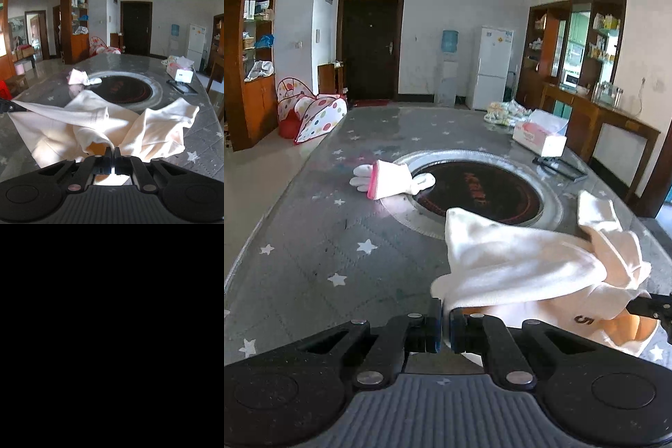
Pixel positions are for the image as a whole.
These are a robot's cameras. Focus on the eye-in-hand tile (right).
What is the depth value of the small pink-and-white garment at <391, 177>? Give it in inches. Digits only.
14.5

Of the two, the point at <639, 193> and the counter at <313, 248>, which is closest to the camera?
counter at <313, 248>

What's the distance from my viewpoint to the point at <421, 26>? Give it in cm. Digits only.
314.2

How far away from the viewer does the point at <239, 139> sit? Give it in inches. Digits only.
85.5

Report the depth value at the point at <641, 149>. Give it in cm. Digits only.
168.9

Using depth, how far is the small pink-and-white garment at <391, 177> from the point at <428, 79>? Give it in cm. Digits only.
405.5

